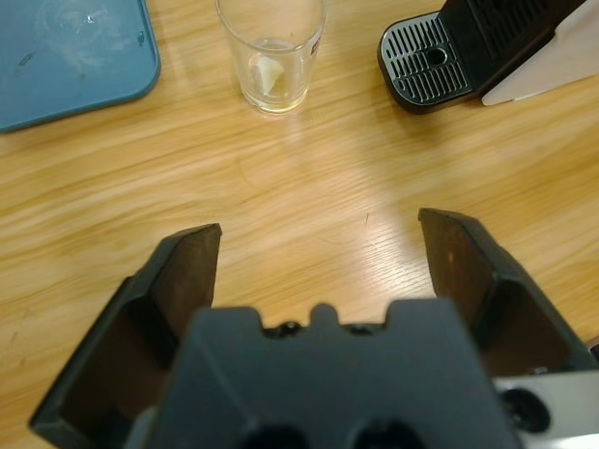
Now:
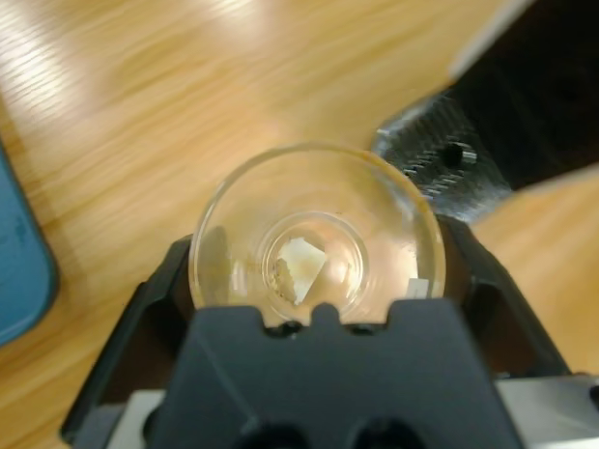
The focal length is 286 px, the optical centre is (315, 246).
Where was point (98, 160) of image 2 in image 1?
[200, 9]
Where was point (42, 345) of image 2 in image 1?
[138, 116]
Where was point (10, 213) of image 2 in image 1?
[136, 27]
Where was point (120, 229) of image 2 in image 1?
[204, 56]
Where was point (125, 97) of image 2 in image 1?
out of view
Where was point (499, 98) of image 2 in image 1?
[470, 17]
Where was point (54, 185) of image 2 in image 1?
[167, 18]
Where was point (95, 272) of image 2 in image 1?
[182, 79]
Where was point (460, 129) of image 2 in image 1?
[444, 40]
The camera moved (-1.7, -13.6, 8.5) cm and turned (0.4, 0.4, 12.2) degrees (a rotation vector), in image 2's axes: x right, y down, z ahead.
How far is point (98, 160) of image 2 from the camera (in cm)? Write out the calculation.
Match in image 1: (200, 9)
Lens distortion: small
Without the rotation = (200, 9) rotated by (-0.4, -0.4, -12.2) degrees = (151, 41)
Shift in y = 41 − 160 = -119 px
Pixels from centre = 41 − 246 = -205 px
Depth = (focal length × move down − pixels from centre × move ahead) / shift = (286 × (-13.6) − (-205) × 8.5) / (-119) = (-3889.6 − (-1742.5)) / (-119) = -2147.1 / (-119) = 18.0 cm
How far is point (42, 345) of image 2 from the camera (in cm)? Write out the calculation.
Match in image 1: (138, 116)
Lens distortion: small
Without the rotation = (138, 116) rotated by (-0.4, -0.4, -12.2) degrees = (112, 158)
Shift in y = 158 − 345 = -187 px
Pixels from centre = 158 − 246 = -88 px
Depth = (focal length × move down − pixels from centre × move ahead) / shift = (286 × (-13.6) − (-88) × 8.5) / (-187) = (-3889.6 − (-748)) / (-187) = -3141.6 / (-187) = 16.8 cm
